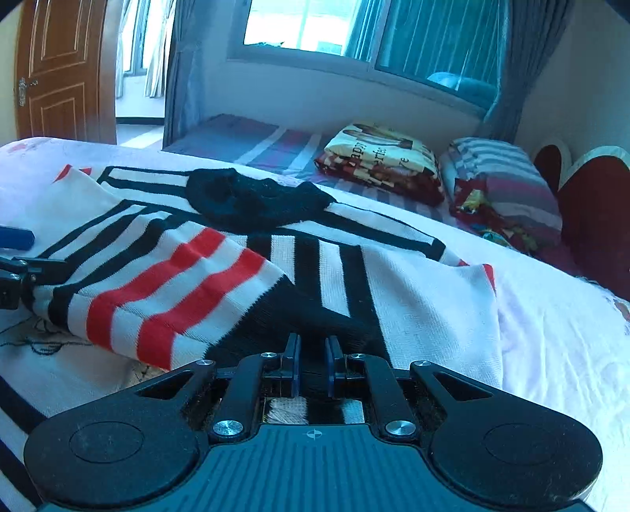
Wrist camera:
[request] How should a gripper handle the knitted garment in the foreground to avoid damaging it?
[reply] It should pinch the fabric gently and lift it slowly, without snagging or stretching the knit.
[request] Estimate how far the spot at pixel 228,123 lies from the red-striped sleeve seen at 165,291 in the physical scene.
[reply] 60.0 inches
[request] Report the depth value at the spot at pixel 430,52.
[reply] 53.2 inches
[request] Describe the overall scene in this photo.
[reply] A black gripper reaches over a bed with a pale cover, where a knitted garment with black, white and red stripes is lying partly folded. Behind it are another bed with a striped cover, a folded patterned blanket and a pillow beneath a window with curtains. A brown wooden door stands at the back left.
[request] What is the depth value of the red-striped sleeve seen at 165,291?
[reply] 6.6 inches
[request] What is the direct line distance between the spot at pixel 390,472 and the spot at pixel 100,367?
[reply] 6.3 inches
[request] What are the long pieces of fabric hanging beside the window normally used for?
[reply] They are drawn across the window to block light and give privacy.
